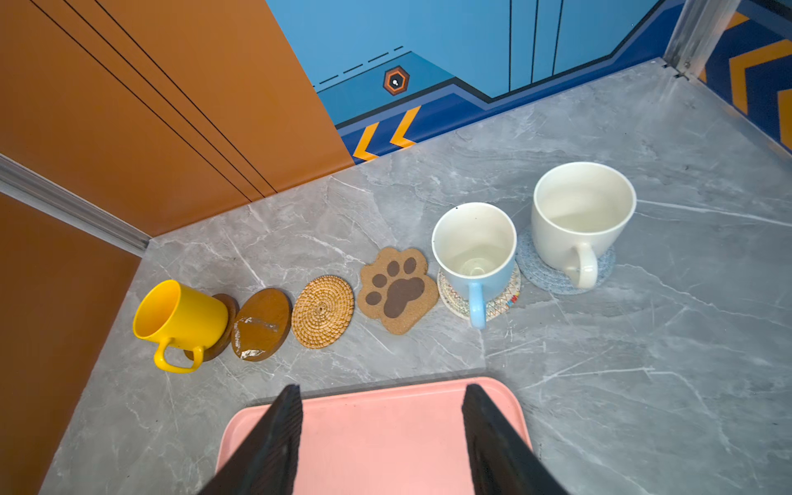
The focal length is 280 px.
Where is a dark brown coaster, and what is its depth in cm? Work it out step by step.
Location: (400, 293)
Opposite edges: (368, 316), (425, 260)
Apparent size = sqrt((425 - 368)**2 + (316 - 260)**2) = 80 px
True size ~ 11.2 cm
Distance from the camera = focal length * true size / apparent size = 280 * 11.2 / 80 = 39.2 cm
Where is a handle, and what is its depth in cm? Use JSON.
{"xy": [477, 291], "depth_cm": 26.4}
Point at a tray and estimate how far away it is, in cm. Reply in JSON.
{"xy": [383, 442], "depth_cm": 31.7}
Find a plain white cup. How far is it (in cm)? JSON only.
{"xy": [584, 194], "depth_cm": 30.1}
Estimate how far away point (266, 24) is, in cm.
40.0
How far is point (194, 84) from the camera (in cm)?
45.6
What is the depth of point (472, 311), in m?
0.258
